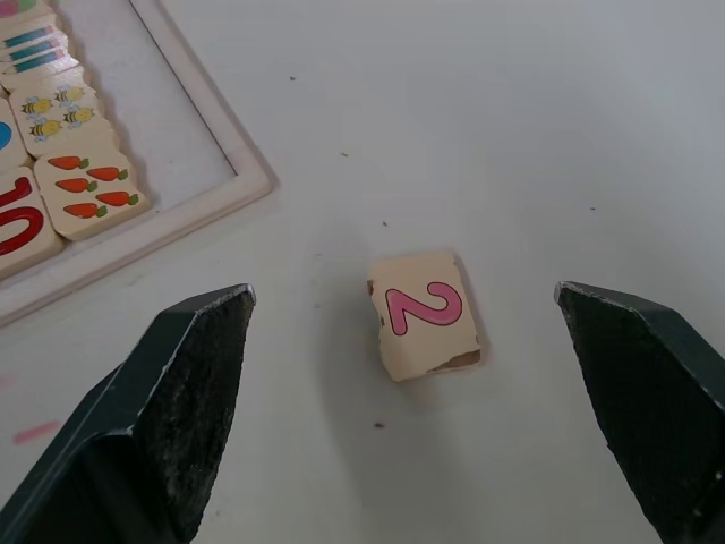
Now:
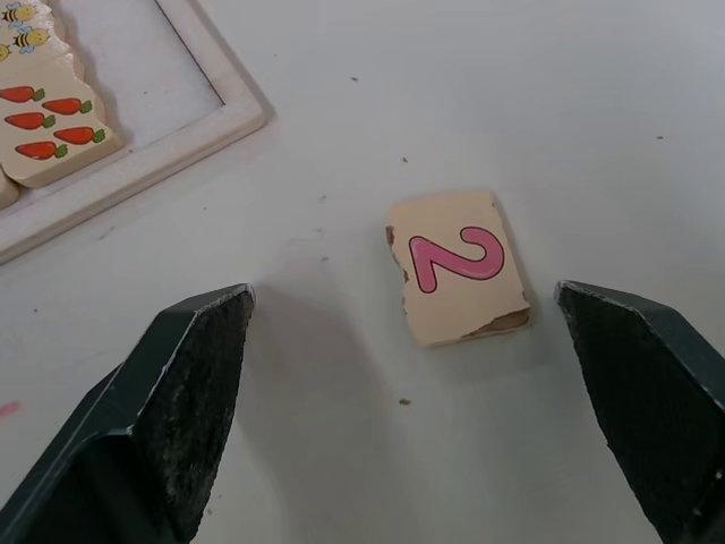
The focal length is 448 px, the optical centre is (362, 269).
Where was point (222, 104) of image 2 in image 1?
[235, 175]
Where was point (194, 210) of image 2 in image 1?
[209, 262]
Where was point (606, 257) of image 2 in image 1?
[546, 309]
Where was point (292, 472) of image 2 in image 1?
[285, 482]
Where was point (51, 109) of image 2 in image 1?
[94, 176]
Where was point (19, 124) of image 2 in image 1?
[67, 187]
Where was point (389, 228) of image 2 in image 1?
[369, 281]
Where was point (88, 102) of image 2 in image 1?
[125, 170]
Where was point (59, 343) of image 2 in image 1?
[93, 372]
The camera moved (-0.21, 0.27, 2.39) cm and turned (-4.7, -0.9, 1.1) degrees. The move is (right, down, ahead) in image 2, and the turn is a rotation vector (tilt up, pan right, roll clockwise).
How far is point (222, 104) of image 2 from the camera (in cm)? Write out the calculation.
Match in image 1: (235, 175)
Lens distortion: small
With the camera's turn undone = (235, 175) rotated by (4.7, 0.9, -1.1) degrees = (238, 139)
Parallax in y = 139 - 104 = 35 px
Pixels from centre = 139 - 269 = -130 px
Depth = (focal length × move down - pixels from centre × move ahead) / parallax = (448 × 0.27 - (-130) × 2.39) / 35 = (120.96 - (-310.7)) / 35 = 431.66 / 35 = 12.3 cm
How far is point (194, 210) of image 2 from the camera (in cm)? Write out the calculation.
Match in image 1: (209, 262)
Lens distortion: small
With the camera's turn undone = (209, 262) rotated by (4.7, 0.9, -1.1) degrees = (216, 228)
Parallax in x = 216 - 194 = 22 px
Pixels from centre = 216 - 362 = -146 px
Depth = (focal length × move right - pixels from centre × move ahead) / parallax = (448 × (-0.21) - (-146) × 2.39) / 22 = (-94.08 - (-348.94)) / 22 = 254.86 / 22 = 11.6 cm
